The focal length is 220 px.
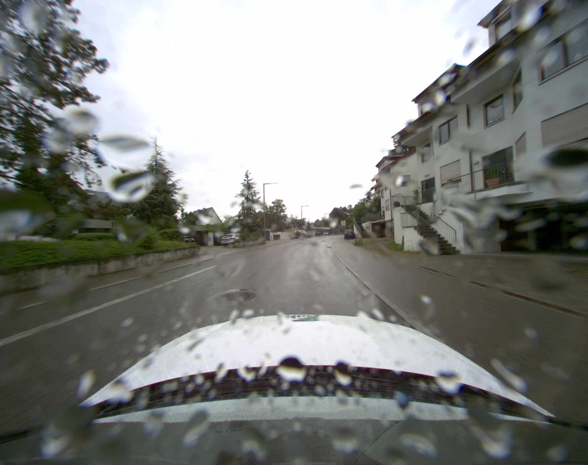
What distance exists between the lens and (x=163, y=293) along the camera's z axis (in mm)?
5786

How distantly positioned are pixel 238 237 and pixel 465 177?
66.7 ft

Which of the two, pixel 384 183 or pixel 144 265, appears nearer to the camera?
pixel 144 265

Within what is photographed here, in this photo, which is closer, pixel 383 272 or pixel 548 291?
pixel 548 291

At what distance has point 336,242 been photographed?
29628 mm

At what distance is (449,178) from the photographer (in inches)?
561

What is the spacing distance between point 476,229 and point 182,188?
24.2 m

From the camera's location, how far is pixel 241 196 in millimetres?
31878

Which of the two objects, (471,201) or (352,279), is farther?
(471,201)

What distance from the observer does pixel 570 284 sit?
4.76 metres

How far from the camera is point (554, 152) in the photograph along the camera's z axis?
8.17m

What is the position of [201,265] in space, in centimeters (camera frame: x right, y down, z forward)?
(-467, 163, 1061)

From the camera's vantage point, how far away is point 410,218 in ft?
52.6

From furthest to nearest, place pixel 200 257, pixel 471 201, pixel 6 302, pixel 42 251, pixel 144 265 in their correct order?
pixel 200 257
pixel 471 201
pixel 144 265
pixel 42 251
pixel 6 302

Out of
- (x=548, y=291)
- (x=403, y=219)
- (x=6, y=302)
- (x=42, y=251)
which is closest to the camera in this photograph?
(x=548, y=291)

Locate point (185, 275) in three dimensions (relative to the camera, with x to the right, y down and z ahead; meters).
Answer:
(-4.20, 1.65, 8.22)

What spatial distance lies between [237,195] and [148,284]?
26.9 metres

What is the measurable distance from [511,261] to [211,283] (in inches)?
417

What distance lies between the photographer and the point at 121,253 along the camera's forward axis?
8.84 meters

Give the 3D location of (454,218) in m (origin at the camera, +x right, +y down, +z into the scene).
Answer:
(9.00, -0.74, 12.62)

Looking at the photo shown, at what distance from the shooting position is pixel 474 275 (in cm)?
630

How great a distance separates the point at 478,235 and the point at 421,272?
7.25 metres

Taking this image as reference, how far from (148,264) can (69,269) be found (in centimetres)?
333
